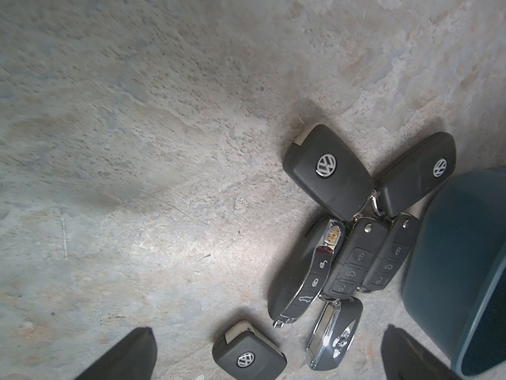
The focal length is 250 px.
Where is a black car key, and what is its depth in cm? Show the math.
Position in the image: (322, 164)
Edges: (308, 194), (351, 150)
Span in pixels = √((351 − 308)² + (194 − 150)²) = 62 px
Actual span ≈ 3.3 cm
Depth = focal length × actual span ÷ span in pixels = 250 × 3.3 ÷ 62 = 13.3 cm
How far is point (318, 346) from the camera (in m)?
0.203
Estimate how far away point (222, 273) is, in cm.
15.7
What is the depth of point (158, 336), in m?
0.157
